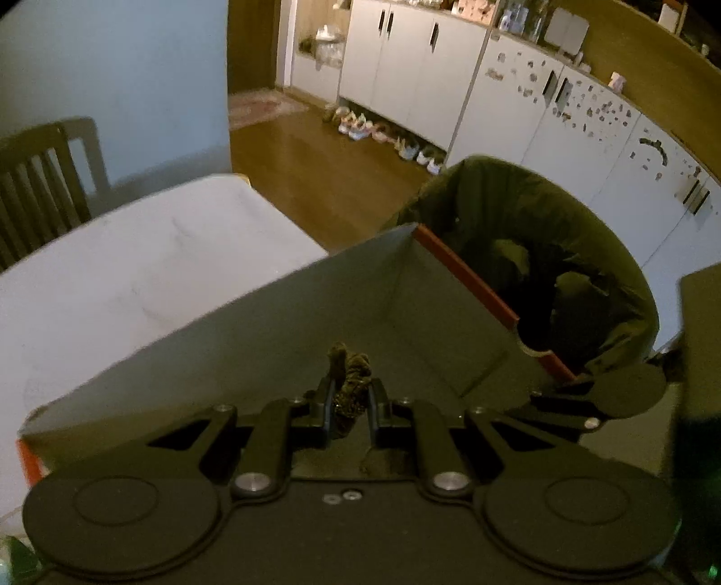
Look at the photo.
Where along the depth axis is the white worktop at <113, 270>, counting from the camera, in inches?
10.8in.
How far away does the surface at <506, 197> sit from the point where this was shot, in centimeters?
49.1cm.
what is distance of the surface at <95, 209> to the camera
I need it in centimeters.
80.7cm.
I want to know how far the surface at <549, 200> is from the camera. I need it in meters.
0.456m.
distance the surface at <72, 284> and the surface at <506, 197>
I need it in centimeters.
60.9cm.
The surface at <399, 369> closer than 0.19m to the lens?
No.
